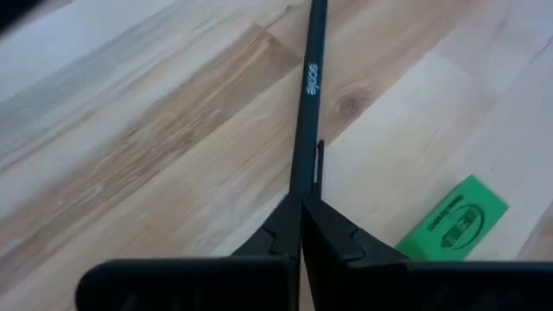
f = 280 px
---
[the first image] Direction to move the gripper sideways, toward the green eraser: right.
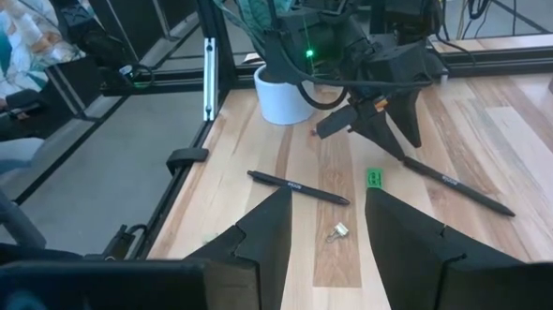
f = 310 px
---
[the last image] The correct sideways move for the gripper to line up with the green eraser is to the right.
